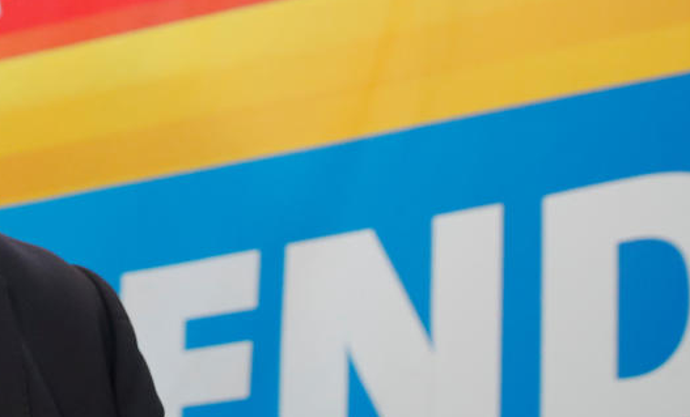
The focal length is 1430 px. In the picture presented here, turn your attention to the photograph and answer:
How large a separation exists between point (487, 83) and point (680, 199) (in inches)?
16.1

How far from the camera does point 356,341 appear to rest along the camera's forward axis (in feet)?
8.72

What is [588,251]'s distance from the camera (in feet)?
8.68

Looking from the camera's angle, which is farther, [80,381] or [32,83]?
[32,83]

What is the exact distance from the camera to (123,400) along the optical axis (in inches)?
58.7

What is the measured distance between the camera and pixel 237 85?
2712mm

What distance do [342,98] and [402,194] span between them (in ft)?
0.70

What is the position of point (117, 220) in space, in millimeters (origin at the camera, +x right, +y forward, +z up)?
(-434, 2721, -22)

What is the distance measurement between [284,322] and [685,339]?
731 millimetres

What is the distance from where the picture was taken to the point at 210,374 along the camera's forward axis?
2.68 meters

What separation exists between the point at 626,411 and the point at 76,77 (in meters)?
1.20

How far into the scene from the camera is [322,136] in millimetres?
2680

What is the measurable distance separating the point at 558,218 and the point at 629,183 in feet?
0.47

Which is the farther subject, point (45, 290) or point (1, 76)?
point (1, 76)

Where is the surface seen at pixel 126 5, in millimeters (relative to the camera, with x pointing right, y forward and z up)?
(-420, 2741, 390)

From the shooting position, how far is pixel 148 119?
8.93 feet

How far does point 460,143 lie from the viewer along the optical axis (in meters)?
2.67

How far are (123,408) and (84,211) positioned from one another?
1290 mm

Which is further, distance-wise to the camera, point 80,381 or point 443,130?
point 443,130

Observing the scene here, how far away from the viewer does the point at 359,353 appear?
2.65 m

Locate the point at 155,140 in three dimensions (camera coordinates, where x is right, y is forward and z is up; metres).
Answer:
(-0.36, 2.72, 0.13)
